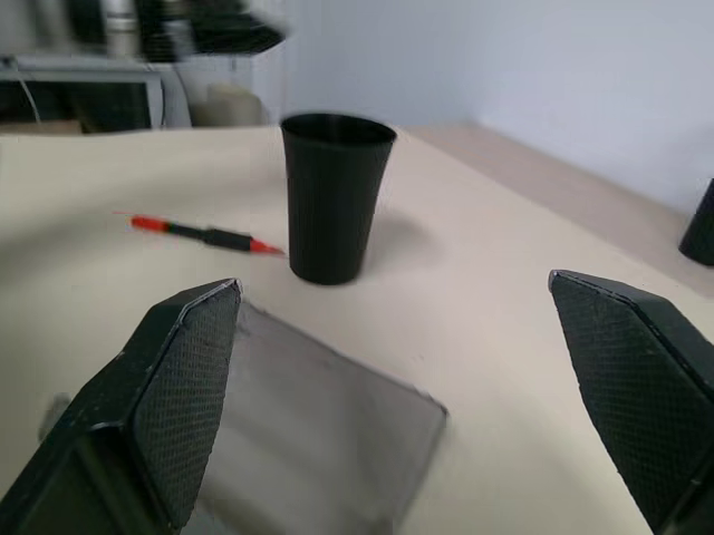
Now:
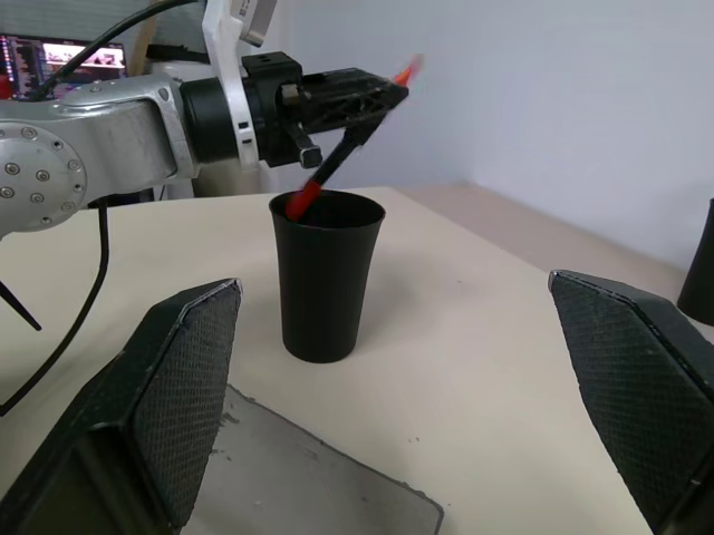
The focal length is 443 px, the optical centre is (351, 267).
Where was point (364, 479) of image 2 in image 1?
[373, 386]
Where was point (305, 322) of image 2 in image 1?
[314, 244]
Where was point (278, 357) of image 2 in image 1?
[286, 279]
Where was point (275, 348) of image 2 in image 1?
[283, 271]
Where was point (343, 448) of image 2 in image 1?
[352, 360]
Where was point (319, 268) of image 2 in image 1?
[331, 187]
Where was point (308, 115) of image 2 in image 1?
moved
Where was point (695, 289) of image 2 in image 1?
[697, 229]
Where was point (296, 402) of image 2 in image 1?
[306, 320]
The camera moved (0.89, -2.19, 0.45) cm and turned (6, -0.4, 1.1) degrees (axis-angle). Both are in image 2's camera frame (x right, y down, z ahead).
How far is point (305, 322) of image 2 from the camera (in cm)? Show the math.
In image 1: (314, 244)
Lens distortion: small
With the camera's turn undone = (314, 244) rotated by (-6, 0.4, -1.1) degrees = (317, 291)
Shift in y = 291 − 322 = -31 px
Pixels from centre = 291 − 267 = 24 px
Depth = (focal length × move down − pixels from centre × move ahead) / shift = (443 × (-2.19) − 24 × 0.45) / (-31) = (-970.17 − 10.8) / (-31) = -980.97 / (-31) = 31.6 cm
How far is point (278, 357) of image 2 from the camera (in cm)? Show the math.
In image 1: (286, 279)
Lens distortion: small
With the camera's turn undone = (286, 279) rotated by (-6, 0.4, -1.1) degrees = (289, 327)
Shift in y = 327 − 357 = -30 px
Pixels from centre = 327 − 267 = 60 px
Depth = (focal length × move down − pixels from centre × move ahead) / shift = (443 × (-2.19) − 60 × 0.45) / (-30) = (-970.17 − 27) / (-30) = -997.17 / (-30) = 33.2 cm
